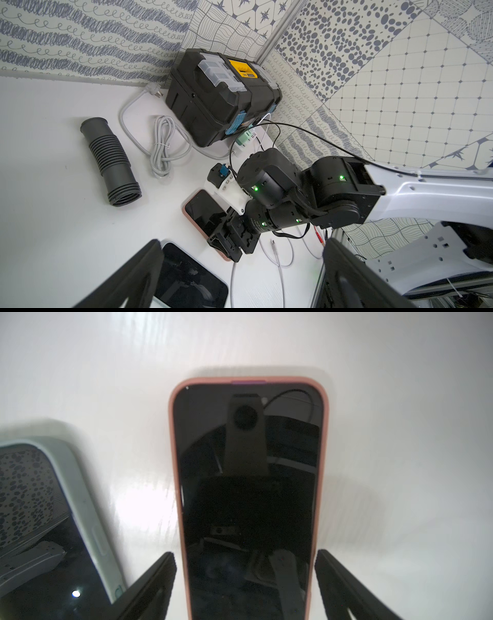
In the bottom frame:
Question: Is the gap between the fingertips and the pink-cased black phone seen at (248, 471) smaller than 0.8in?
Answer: No.

